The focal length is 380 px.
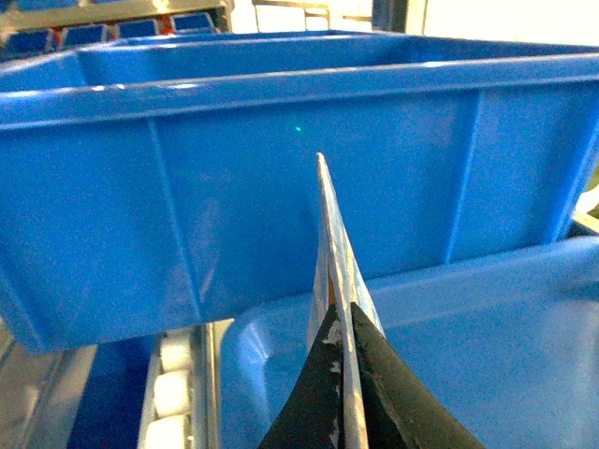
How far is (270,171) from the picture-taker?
0.23m

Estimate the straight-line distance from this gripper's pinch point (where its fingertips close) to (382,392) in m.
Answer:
0.03

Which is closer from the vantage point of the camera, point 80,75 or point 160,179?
point 160,179

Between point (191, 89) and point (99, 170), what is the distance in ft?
0.22

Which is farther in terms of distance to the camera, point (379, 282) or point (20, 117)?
point (379, 282)

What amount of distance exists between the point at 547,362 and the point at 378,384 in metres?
0.24

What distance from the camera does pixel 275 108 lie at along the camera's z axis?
206 mm

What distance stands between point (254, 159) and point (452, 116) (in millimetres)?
128

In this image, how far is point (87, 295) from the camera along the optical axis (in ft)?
0.80

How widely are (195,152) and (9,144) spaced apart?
8.9 centimetres

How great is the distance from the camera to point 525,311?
286mm

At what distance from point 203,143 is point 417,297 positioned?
18.7 centimetres

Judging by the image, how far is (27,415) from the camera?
0.23 metres

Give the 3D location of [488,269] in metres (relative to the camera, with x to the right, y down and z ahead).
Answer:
(0.137, 0.028, 0.291)

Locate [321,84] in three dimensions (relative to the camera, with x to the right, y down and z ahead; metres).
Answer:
(0.006, -0.080, 0.202)

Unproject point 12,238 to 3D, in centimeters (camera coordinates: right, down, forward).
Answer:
(-16.9, 0.3, 21.2)

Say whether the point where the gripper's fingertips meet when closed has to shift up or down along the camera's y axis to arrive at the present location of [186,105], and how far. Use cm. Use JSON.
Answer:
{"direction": "up", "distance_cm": 8.8}

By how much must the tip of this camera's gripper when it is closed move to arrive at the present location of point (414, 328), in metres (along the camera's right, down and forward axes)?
(0.067, 0.048, 0.178)

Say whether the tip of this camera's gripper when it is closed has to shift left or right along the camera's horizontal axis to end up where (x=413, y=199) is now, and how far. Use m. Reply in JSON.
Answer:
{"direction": "right", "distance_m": 0.063}

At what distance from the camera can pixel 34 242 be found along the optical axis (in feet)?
0.71

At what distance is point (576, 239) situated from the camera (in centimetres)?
31.2

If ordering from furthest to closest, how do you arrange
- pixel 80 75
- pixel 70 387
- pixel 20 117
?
1. pixel 80 75
2. pixel 70 387
3. pixel 20 117

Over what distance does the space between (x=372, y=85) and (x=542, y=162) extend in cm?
15.6

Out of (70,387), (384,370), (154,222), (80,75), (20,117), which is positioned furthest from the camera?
(80,75)

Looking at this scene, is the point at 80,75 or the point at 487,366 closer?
the point at 487,366

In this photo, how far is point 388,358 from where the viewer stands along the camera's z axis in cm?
7.6

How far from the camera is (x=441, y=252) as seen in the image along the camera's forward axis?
0.29 meters
